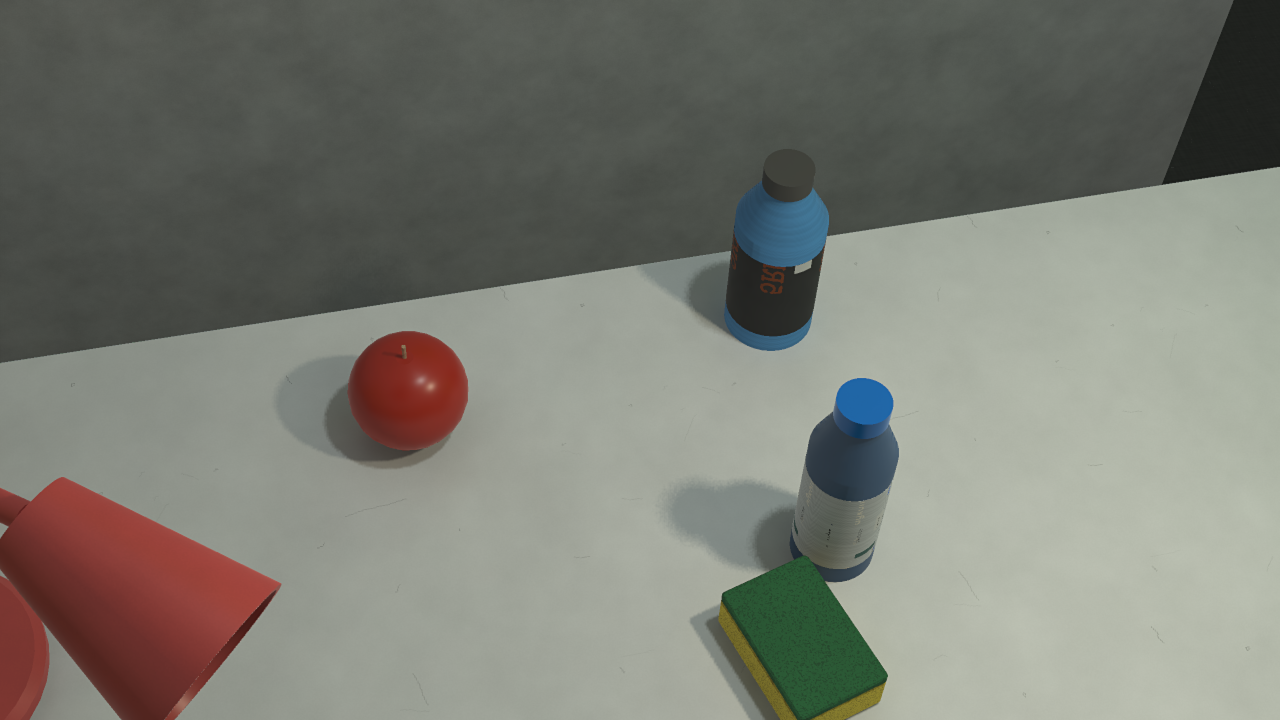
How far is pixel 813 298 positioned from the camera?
112.4cm

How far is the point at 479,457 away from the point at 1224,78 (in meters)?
1.690

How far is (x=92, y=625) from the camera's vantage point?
0.661 meters

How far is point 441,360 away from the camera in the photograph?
105.4 cm

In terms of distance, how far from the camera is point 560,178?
162.6cm

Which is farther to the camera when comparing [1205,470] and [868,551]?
[1205,470]

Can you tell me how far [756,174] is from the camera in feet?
5.519

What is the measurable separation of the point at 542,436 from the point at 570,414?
0.077 ft

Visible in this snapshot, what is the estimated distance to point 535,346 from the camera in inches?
44.80

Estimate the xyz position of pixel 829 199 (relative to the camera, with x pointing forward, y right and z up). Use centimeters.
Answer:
(173.5, 18.1, 15.4)

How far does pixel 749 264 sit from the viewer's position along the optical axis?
1086 mm

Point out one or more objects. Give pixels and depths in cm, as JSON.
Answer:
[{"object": "bottle", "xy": [846, 482], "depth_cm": 96.2}]

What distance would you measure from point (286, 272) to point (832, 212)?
20.55 inches

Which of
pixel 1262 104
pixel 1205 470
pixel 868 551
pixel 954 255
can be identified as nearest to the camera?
pixel 868 551

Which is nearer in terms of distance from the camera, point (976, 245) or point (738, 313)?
point (738, 313)

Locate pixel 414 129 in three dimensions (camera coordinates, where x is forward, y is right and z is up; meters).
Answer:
(1.536, -0.191, 0.195)

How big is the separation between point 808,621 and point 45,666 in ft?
1.359

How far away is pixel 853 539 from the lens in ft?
3.301
